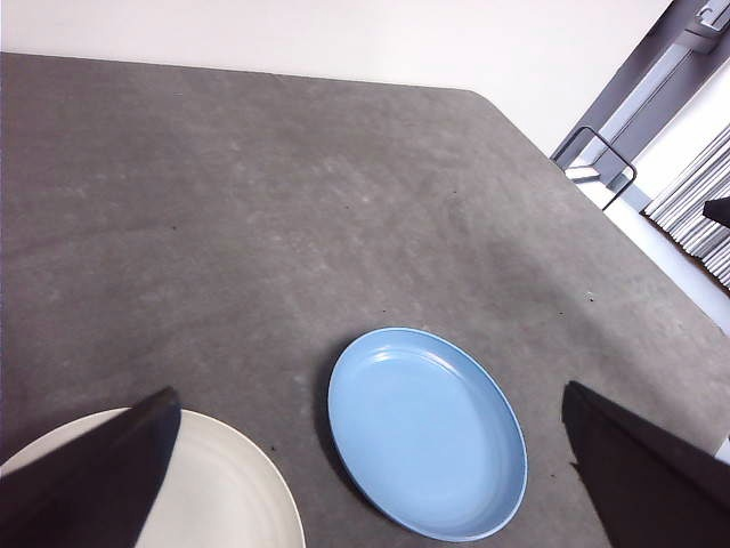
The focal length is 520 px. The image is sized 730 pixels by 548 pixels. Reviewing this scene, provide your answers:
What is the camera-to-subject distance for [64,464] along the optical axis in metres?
0.087

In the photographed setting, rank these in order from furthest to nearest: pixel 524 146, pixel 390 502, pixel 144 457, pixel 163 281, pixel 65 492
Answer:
pixel 524 146
pixel 163 281
pixel 390 502
pixel 144 457
pixel 65 492

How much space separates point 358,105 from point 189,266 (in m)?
0.494

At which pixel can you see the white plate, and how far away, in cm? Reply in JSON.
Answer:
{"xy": [218, 492], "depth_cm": 36.1}

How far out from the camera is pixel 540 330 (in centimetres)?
67.5

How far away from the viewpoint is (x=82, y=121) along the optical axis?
55.8 cm

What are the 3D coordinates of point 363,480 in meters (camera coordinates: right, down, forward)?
(-0.008, 0.163, 0.411)

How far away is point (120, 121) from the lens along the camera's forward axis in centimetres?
58.4

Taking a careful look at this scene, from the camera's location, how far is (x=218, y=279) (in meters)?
0.497

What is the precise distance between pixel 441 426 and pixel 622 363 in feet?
1.154

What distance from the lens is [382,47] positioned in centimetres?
91.1

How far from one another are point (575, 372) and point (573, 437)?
0.580 m

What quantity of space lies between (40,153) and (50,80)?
0.423ft

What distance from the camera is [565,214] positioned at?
37.20 inches

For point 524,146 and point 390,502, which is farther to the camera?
point 524,146

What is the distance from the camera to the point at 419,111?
37.99 inches

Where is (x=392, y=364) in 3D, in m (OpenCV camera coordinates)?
(0.019, 0.089, 0.512)

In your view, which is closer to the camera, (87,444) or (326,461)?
(87,444)
